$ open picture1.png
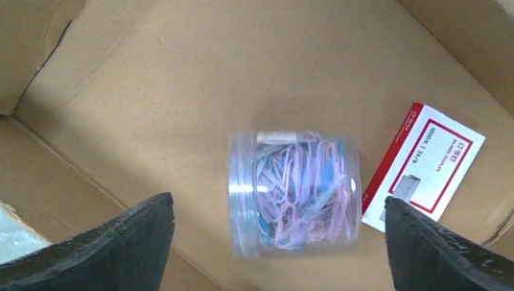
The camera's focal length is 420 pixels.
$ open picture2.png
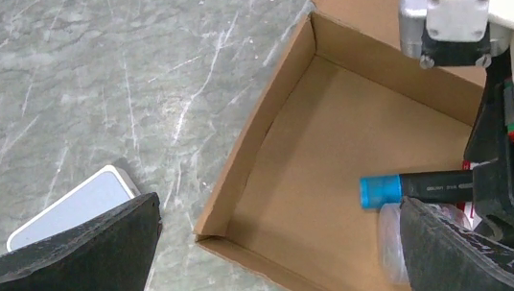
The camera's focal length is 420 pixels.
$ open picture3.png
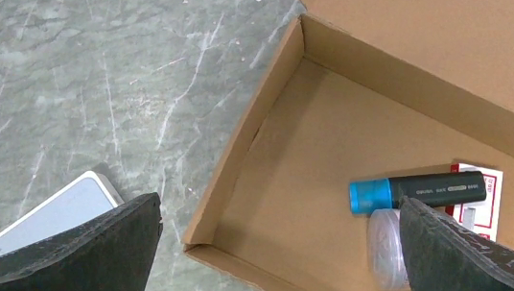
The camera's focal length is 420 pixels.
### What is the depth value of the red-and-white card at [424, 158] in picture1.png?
about 20.3 centimeters

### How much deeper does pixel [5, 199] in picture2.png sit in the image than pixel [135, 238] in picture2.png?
about 23.9 centimeters

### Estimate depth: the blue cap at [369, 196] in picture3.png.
about 31.7 centimeters

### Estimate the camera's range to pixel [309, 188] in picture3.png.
about 33.9 centimeters

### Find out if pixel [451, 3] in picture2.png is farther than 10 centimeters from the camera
yes

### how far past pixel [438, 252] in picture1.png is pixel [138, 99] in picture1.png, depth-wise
about 13.4 centimeters

